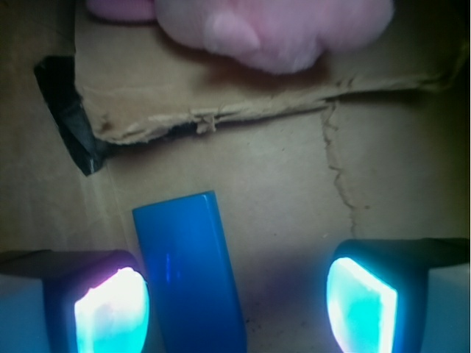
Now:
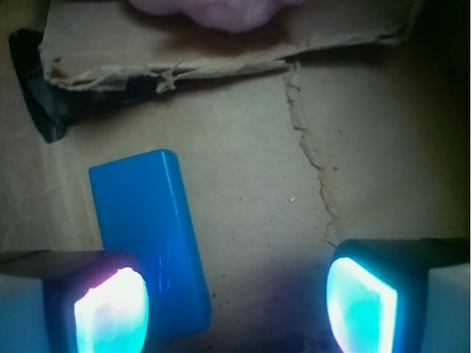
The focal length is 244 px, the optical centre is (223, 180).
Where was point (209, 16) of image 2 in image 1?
[254, 61]
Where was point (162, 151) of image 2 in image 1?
[204, 194]
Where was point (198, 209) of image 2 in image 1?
[234, 244]
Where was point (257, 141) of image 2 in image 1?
[293, 179]
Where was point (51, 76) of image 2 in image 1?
[101, 132]
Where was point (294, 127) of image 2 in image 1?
[330, 167]
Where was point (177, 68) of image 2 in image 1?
[220, 113]
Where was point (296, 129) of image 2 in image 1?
[331, 168]
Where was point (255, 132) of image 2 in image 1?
[291, 171]
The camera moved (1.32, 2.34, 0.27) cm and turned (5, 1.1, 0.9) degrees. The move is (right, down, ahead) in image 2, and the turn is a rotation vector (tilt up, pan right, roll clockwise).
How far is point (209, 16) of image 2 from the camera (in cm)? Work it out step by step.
Match in image 1: (254, 61)
Lens distortion: too large to triangulate
Depth ≈ 8.0 cm
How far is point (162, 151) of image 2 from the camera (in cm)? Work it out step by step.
Match in image 1: (204, 194)
Lens distortion: small
With the camera's turn undone = (204, 194) rotated by (-5, -1.1, -0.9) degrees = (199, 216)
Disparity in y = 216 - 151 = 65 px
Pixels from centre = 216 - 180 = 36 px
Depth = (focal length * move down - pixels from centre * move ahead) / disparity = (244 * 2.34 - 36 * 0.27) / 65 = (570.96 - 9.72) / 65 = 561.24 / 65 = 8.6 cm
